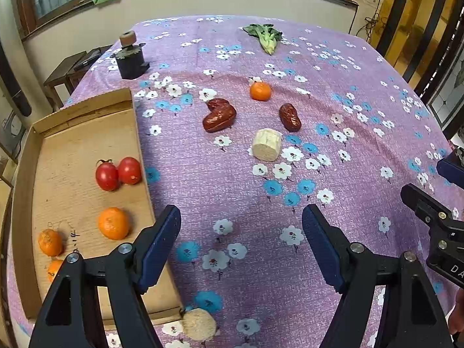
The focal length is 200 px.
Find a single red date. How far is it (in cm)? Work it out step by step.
Location: (290, 117)
Edge pixels: (283, 103), (295, 132)
Apparent size = sqrt((295 - 283)^2 + (132 - 103)^2) = 31 px
Physical size ≈ 4.5 cm
Depth = focal length * physical size / apparent size = 200 * 4.5 / 31 = 29.0 cm
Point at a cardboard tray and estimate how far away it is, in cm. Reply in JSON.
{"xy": [84, 117], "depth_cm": 25.0}
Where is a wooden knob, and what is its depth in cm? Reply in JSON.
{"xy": [128, 39], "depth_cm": 28.9}
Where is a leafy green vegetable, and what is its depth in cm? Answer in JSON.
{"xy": [265, 35], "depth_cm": 44.4}
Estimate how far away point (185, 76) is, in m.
0.334
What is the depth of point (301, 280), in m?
0.167
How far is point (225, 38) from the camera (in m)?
0.464
